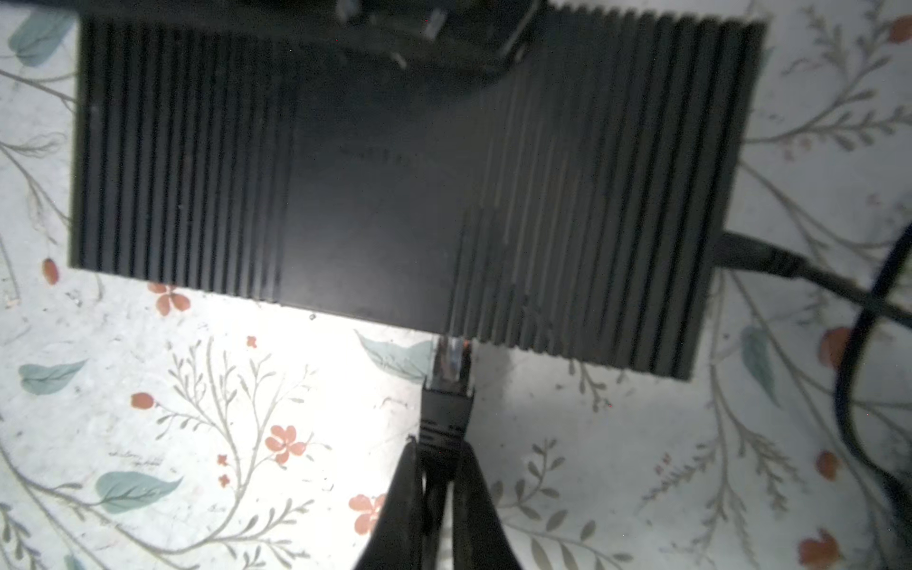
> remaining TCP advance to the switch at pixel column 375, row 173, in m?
0.013 meters
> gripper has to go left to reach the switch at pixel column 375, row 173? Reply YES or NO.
YES
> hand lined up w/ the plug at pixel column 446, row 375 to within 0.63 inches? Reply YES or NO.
NO
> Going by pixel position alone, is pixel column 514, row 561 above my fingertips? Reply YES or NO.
NO
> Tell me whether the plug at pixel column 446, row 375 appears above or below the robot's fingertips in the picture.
above
